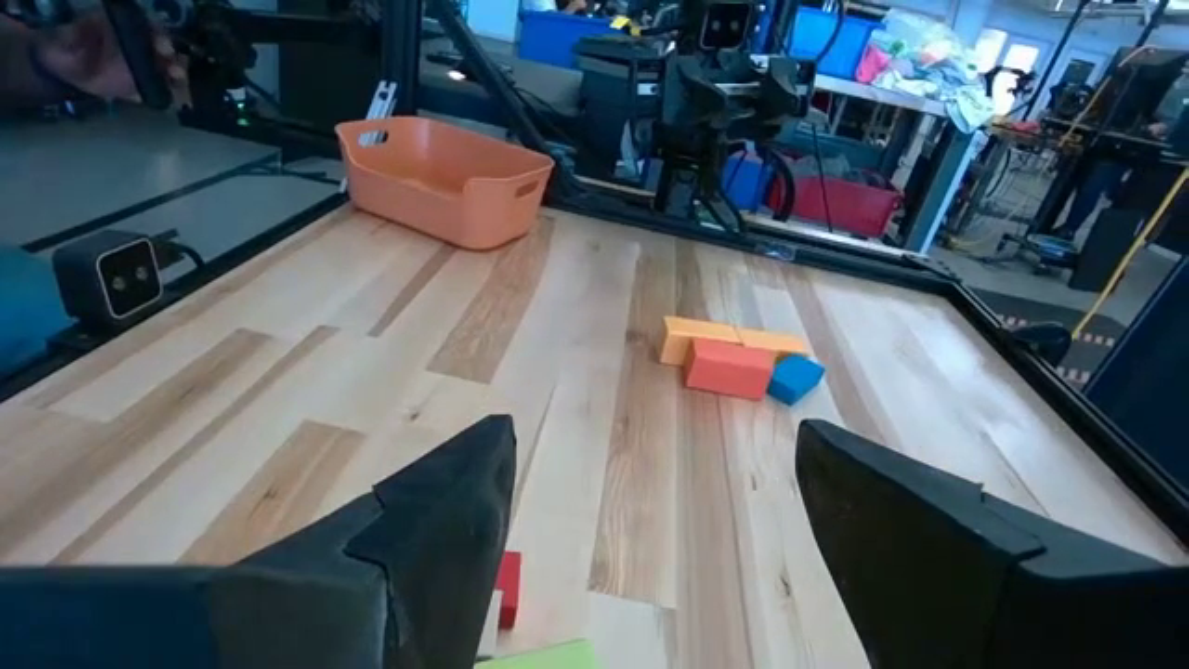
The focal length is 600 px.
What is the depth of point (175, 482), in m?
0.288
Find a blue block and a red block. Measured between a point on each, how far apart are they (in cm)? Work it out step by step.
Blue block: pixel (799, 372), depth: about 48.4 cm
Red block: pixel (729, 368), depth: about 45.2 cm
Gap across the image: about 6.4 cm
Depth gap = 48.4 - 45.2 = 3.2 cm
Total distance = sqrt(gap across the image^2 + depth gap^2) = sqrt(6.4^2 + 3.2^2) = 7.2 cm
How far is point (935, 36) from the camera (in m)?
2.746
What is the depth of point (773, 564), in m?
0.326
